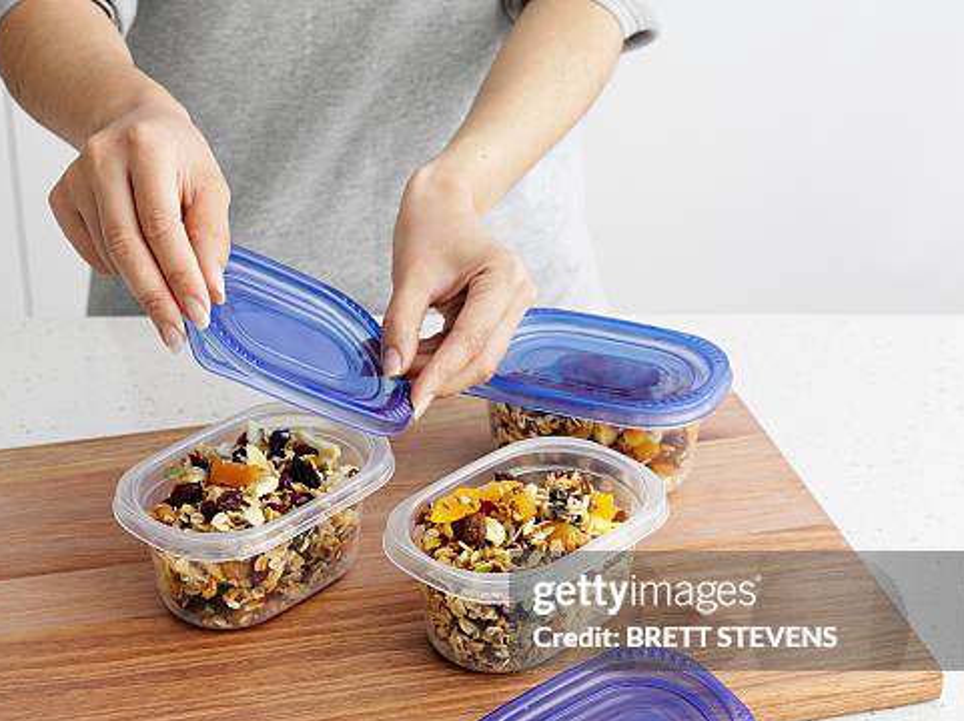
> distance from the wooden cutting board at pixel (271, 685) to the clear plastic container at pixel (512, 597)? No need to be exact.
0.12 metres
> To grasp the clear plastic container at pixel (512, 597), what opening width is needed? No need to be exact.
0.09 metres
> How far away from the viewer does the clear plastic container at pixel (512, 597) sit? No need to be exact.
1.12 metres
